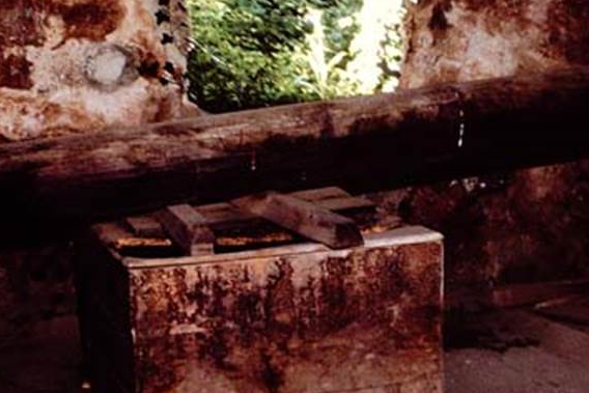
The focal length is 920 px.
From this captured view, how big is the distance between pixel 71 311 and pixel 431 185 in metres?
1.94

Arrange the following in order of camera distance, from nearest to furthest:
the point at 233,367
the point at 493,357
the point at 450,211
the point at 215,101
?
the point at 233,367 < the point at 493,357 < the point at 450,211 < the point at 215,101

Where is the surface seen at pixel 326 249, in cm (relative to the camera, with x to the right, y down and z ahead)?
(11, 18, 305)

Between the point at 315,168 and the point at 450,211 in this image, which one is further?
the point at 450,211

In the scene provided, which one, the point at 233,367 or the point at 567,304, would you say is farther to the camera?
the point at 567,304

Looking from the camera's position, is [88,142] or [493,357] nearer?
[88,142]

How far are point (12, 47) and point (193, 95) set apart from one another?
3763mm

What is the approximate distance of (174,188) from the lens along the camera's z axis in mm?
3269

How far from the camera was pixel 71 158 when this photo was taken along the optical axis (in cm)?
314

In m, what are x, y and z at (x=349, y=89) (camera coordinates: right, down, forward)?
(0.36, -0.70, 6.00)

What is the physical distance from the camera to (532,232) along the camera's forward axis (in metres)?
5.08

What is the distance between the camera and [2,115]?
14.0ft

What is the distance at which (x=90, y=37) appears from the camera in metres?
4.34

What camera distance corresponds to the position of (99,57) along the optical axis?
4.36 metres

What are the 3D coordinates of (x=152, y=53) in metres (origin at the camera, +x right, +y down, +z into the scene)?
(-0.67, -0.68, 4.44)

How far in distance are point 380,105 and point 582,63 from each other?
2.16 meters

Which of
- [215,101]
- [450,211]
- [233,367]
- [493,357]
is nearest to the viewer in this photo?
[233,367]

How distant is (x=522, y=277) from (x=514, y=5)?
1500 millimetres

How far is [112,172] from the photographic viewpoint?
3167 mm

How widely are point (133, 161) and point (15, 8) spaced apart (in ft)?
4.73

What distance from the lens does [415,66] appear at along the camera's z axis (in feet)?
16.1

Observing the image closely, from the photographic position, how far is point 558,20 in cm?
500

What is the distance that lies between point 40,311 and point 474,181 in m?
2.31
